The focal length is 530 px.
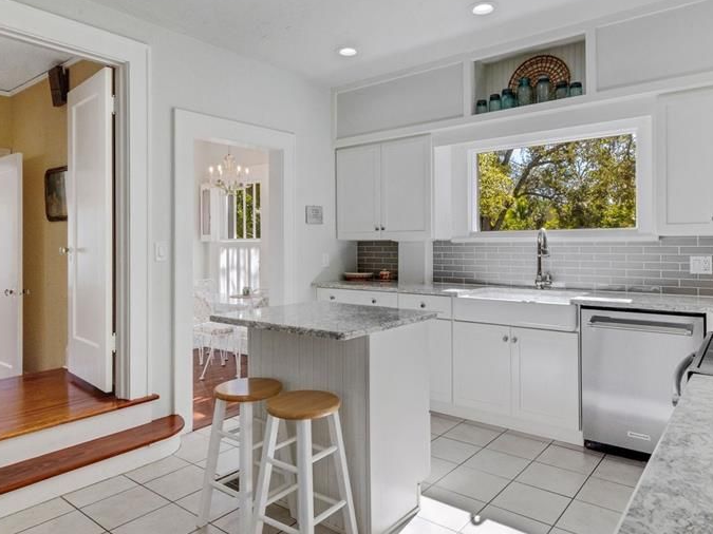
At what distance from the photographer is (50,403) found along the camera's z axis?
3.18 m

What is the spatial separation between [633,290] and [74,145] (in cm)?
388

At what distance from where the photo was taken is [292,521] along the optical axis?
7.83 feet

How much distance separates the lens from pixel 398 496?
2.38 m

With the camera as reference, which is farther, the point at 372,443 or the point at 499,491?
the point at 499,491

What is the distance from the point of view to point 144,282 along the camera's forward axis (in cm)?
327

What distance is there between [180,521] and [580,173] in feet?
10.7

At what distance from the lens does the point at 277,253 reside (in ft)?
13.9

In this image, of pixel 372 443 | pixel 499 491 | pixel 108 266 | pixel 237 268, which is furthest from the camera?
pixel 237 268

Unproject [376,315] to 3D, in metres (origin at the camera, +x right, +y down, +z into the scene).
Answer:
(0.09, 0.22, 2.43)

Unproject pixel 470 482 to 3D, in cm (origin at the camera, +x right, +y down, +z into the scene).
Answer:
(59, 110, 274)

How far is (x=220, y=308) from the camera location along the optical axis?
18.8 ft

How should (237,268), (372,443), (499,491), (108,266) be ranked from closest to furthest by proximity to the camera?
(372,443) < (499,491) < (108,266) < (237,268)

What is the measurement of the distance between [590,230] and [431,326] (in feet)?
4.21

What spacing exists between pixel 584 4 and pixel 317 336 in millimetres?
2507

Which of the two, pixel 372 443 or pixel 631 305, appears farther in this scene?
pixel 631 305

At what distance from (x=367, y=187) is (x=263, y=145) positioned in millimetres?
939

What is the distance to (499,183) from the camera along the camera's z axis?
4.12 meters

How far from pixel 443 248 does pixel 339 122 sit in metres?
1.43

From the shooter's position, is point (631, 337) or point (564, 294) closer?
point (631, 337)

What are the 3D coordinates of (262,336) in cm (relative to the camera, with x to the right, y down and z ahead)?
(-45, 33, 258)

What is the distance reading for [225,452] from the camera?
3.22 metres

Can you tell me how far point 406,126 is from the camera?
414cm
